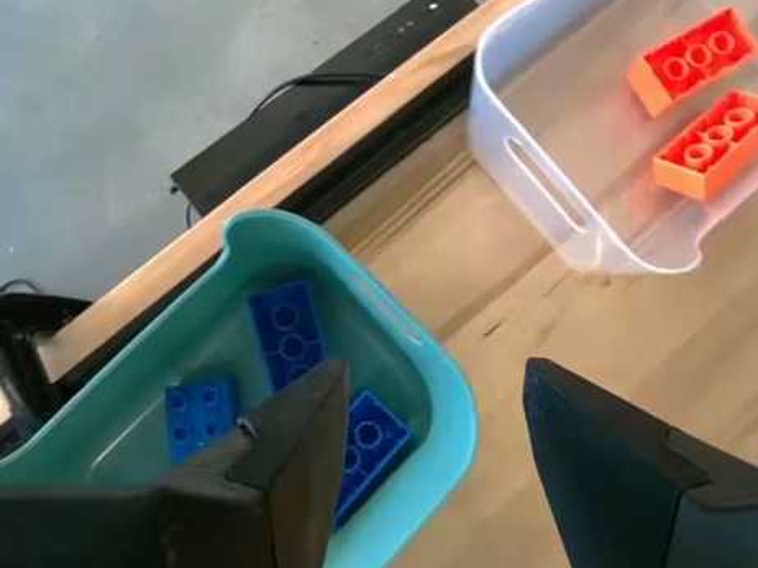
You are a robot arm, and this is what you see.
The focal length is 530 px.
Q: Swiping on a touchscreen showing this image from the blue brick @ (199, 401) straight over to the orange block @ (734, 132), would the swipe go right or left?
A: Right
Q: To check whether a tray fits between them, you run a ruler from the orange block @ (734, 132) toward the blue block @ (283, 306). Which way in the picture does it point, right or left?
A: Left
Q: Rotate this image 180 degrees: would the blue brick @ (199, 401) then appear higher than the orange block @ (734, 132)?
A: Yes
